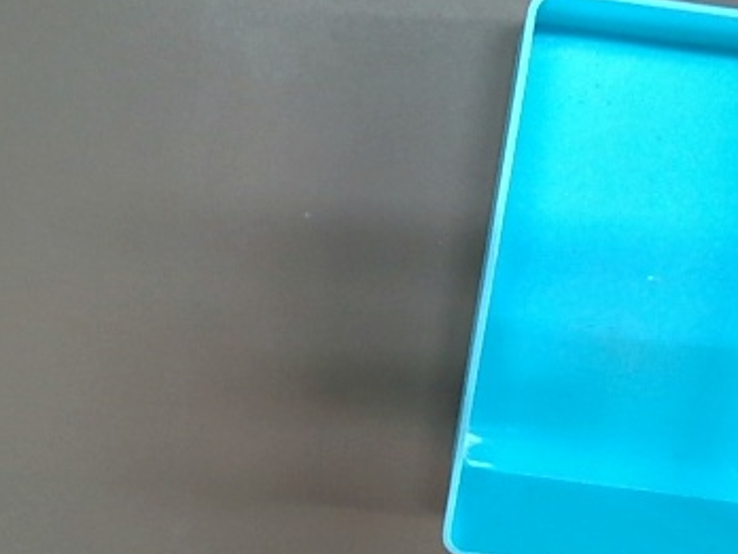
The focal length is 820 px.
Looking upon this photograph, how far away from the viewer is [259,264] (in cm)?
55.0

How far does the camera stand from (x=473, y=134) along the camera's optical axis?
0.522m

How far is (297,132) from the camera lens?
52.8 cm

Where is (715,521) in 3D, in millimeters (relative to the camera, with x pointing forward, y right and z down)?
(542, 234, 164)

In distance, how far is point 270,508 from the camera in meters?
0.593

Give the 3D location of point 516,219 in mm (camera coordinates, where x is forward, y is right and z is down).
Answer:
(532, 95, -37)

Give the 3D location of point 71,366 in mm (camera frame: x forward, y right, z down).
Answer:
(575, -210, 63)

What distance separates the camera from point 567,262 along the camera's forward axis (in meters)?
0.536

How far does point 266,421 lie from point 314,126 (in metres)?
0.207

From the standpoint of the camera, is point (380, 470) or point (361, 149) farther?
point (380, 470)

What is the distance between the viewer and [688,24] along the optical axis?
442mm

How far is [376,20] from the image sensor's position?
510mm

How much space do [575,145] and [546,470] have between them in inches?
8.85

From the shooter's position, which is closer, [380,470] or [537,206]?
[537,206]

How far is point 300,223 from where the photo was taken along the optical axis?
0.542 m

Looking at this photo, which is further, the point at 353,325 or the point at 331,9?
the point at 353,325

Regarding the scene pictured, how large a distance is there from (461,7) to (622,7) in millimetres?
114

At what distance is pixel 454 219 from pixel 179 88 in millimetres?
194

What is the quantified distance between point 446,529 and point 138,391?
24.0 centimetres

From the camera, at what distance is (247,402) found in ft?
1.883

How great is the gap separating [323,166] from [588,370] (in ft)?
0.734
